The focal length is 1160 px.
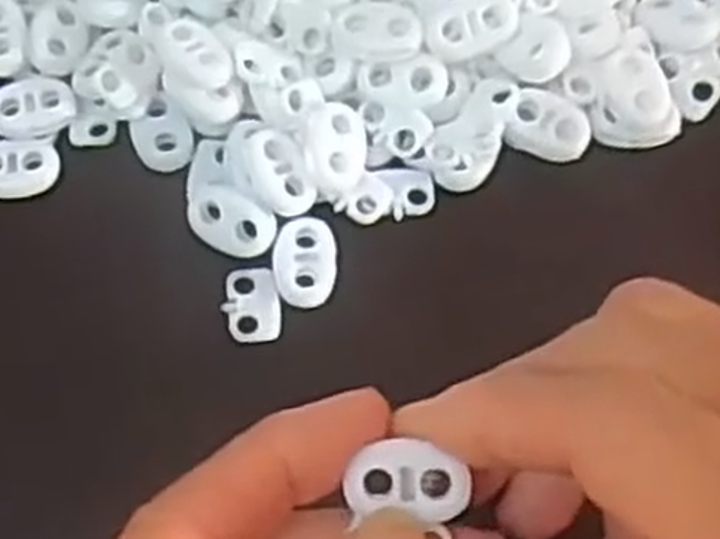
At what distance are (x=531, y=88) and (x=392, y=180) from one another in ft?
0.133

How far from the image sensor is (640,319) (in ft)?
0.697

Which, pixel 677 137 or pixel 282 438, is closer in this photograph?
pixel 282 438

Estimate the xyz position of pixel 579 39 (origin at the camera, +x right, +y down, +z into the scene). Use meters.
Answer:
(0.054, -0.057, 0.297)

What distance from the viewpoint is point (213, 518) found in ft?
0.627

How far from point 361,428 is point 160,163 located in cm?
11.1

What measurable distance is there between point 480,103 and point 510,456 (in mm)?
118

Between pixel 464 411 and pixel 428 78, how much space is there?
4.40 inches

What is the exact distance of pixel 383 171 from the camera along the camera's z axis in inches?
11.53

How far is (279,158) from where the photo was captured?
284 millimetres

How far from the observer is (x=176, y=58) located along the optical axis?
28.4 centimetres

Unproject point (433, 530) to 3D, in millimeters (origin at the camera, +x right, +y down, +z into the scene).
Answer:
(13, 47, 208)

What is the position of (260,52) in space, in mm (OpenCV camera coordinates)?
(-25, -54, 289)

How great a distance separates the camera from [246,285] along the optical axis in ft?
0.927

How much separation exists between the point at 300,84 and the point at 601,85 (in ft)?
0.245

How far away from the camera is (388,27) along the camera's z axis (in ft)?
0.932

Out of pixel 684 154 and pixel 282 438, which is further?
pixel 684 154

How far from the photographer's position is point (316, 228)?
0.936 feet

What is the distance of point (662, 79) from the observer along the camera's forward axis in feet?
0.980
